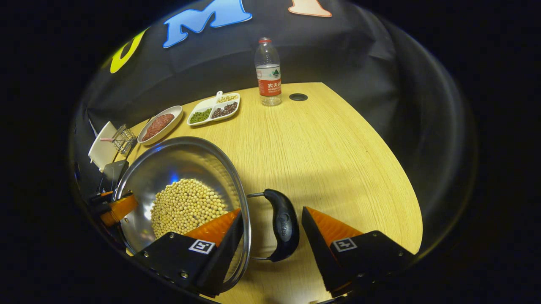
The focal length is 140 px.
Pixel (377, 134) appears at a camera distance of 23.7 cm.
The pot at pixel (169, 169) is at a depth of 19.8 cm.
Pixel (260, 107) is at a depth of 35.0 cm.
